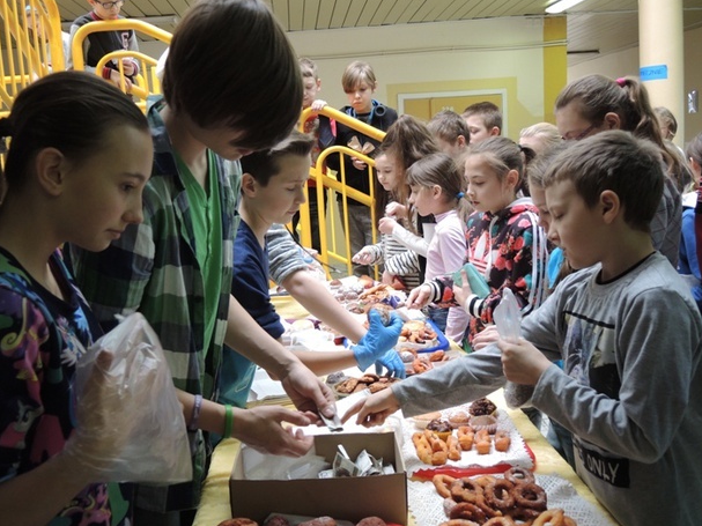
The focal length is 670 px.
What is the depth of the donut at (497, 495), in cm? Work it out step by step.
Endpoints: (503, 478), (503, 512)
Real size: about 7.1 cm
Apparent size = 512 - 478 = 34 px
Depth = focal length * real size / apparent size = 670 * 7.1 / 34 = 139.9 cm
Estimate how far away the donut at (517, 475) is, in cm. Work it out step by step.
Endpoints: (503, 476), (533, 474)
Real size: about 6.4 cm
Apparent size = sqrt((533 - 503)^2 + (476 - 474)^2) = 30 px
Depth = focal length * real size / apparent size = 670 * 6.4 / 30 = 142.9 cm
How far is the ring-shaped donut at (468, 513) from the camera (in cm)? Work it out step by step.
Endpoints: (444, 508), (486, 515)
Real size: about 8.7 cm
Apparent size = sqrt((486 - 444)^2 + (515 - 508)^2) = 43 px
Depth = focal length * real size / apparent size = 670 * 8.7 / 43 = 135.6 cm
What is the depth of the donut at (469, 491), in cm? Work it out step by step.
Endpoints: (450, 491), (483, 491)
Real size: about 6.8 cm
Apparent size = 483 - 450 = 33 px
Depth = focal length * real size / apparent size = 670 * 6.8 / 33 = 138.1 cm
